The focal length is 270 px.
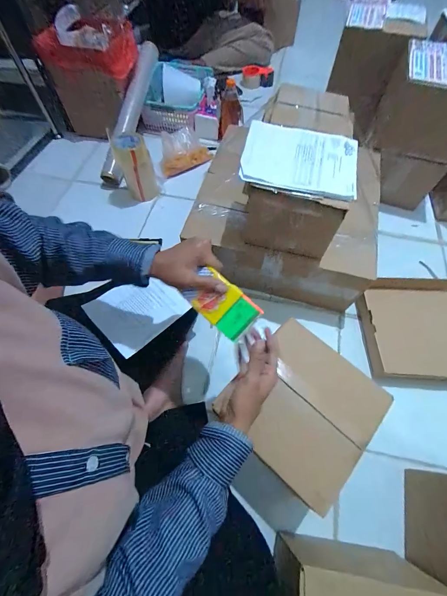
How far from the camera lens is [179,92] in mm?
1207

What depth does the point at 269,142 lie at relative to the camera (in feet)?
1.678

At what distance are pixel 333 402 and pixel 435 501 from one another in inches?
9.77

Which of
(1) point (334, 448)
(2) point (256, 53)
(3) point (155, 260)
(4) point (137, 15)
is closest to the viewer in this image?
(3) point (155, 260)

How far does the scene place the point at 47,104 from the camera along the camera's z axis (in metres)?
1.054

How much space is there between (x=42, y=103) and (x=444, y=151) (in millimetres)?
1396

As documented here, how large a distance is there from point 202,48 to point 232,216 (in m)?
1.535

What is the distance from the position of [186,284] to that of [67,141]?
109.9 cm

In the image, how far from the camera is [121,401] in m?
0.355

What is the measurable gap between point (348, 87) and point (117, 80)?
791 mm

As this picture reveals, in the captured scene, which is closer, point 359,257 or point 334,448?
point 334,448

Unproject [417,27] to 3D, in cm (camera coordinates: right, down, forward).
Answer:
(59.6, -83.2, 82.7)

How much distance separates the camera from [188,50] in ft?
5.553

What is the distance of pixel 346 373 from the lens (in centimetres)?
48.9

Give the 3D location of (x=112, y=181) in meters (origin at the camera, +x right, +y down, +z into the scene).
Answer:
(-0.394, -0.414, 0.957)

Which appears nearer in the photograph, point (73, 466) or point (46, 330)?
point (73, 466)

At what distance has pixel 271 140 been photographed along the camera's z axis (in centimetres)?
51.5

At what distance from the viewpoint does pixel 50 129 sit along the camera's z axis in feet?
3.608

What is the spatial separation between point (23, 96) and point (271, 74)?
1.056 metres

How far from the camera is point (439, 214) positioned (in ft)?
2.927

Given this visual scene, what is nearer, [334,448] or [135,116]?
[334,448]

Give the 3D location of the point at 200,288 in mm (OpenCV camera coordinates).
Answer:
(-32, -13, 373)

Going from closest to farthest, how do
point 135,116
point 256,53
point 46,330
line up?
point 46,330, point 135,116, point 256,53
